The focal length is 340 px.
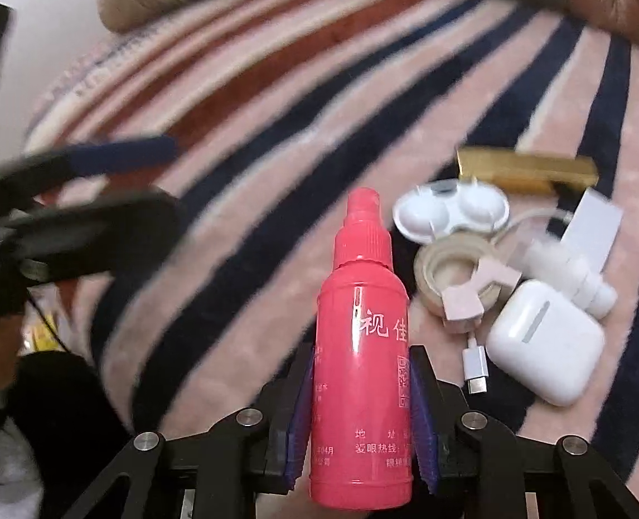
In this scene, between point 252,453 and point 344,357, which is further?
point 344,357

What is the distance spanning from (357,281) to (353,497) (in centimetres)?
6.3

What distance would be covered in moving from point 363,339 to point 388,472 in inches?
1.53

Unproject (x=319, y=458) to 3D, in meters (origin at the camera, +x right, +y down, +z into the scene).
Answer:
(-0.001, 0.056, 0.085)

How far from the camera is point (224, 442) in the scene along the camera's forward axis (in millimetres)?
66

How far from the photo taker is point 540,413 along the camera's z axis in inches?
3.87

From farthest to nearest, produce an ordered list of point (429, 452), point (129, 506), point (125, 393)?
point (125, 393), point (429, 452), point (129, 506)

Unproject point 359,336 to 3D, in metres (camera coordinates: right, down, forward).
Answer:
(0.011, 0.021, 0.094)

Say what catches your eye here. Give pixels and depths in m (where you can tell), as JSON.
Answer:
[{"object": "pink spray bottle", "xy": [362, 367], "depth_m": 0.090}, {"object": "small white bottle", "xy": [574, 278]}, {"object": "gold bar-shaped box", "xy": [527, 169]}, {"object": "cable plug", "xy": [475, 367]}, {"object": "tape roll", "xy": [454, 272]}]

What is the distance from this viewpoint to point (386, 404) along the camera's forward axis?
0.282ft

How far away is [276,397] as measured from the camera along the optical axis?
3.32 inches

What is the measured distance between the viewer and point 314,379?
9.7cm

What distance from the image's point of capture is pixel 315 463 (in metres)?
0.086

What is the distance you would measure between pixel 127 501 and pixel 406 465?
0.242ft

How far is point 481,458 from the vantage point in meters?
0.057

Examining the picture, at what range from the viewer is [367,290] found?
99mm

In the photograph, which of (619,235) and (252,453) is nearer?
(252,453)
